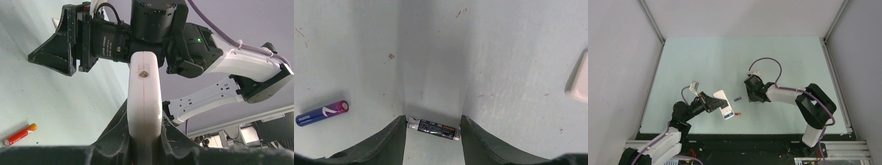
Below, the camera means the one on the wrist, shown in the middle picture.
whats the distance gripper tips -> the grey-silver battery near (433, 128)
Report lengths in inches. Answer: 0.3
